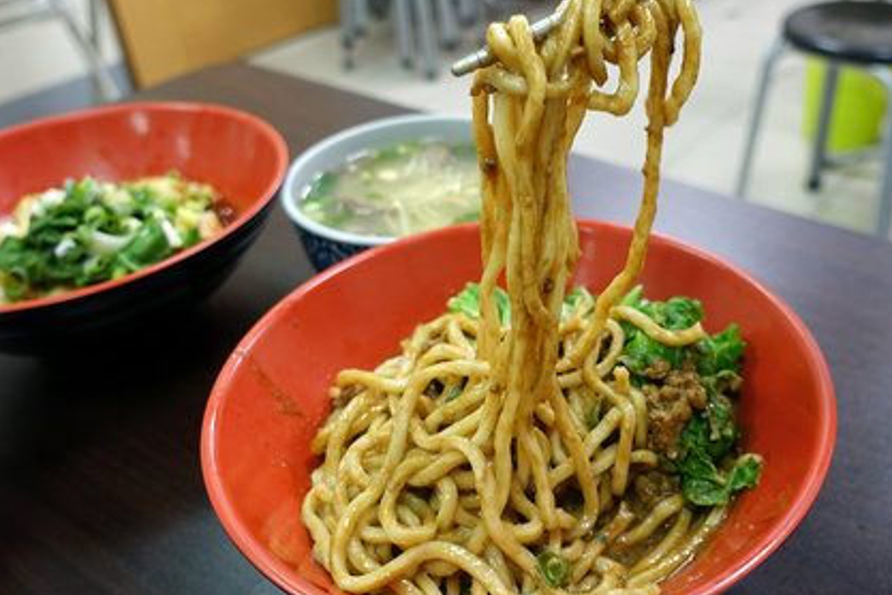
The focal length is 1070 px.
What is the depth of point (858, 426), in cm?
40.2
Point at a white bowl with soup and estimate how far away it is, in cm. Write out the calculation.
Location: (381, 185)
Edge pixels: (289, 217), (473, 150)
Apparent size = sqrt((473 - 289)^2 + (217 - 150)^2) = 196 px
Actual size: about 9.1 cm
Distance from the camera = focal length * actual size / apparent size = 1070 * 9.1 / 196 = 49.7 cm
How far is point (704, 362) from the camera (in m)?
0.374
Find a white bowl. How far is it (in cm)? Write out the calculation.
Location: (345, 150)
Edge pixels: (296, 227), (467, 116)
Apparent size = sqrt((467 - 296)^2 + (227 - 116)^2) = 204 px
Actual size: about 9.4 cm
Distance from the camera = focal length * actual size / apparent size = 1070 * 9.4 / 204 = 49.3 cm
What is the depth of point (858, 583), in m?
0.349
